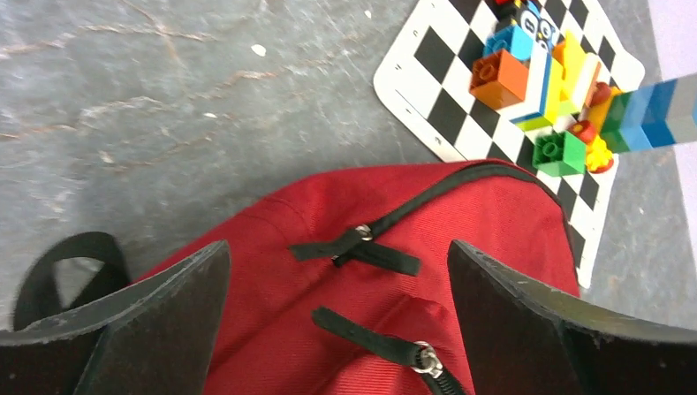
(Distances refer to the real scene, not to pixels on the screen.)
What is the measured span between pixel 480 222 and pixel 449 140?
11.4 cm

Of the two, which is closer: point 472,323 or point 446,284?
point 472,323

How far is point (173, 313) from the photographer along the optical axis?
3.58 inches

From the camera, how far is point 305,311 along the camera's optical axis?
0.550ft

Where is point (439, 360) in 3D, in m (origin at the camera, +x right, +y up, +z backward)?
(0.037, -0.067, -0.154)

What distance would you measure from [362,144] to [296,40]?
0.08m

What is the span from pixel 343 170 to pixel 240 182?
63 mm

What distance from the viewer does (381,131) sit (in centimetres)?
28.9

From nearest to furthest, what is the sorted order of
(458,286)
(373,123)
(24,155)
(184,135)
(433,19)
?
(458,286)
(24,155)
(184,135)
(373,123)
(433,19)

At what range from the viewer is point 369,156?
28.2cm

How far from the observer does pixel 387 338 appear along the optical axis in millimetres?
154

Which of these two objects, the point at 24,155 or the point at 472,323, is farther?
the point at 24,155

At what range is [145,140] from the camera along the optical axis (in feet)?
0.67

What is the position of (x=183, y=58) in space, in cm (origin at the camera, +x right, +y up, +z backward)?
(-9.5, 7.9, -21.8)

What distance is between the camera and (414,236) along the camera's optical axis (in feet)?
0.67

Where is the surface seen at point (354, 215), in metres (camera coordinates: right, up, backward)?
(0.003, -0.009, -0.200)

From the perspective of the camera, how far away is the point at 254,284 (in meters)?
0.17

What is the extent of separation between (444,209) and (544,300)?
13.1 cm

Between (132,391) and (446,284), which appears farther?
(446,284)

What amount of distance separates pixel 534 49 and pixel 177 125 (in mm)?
312

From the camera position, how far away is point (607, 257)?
454mm

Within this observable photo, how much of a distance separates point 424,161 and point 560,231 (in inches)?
4.36

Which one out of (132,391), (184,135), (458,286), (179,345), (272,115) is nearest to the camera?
(132,391)
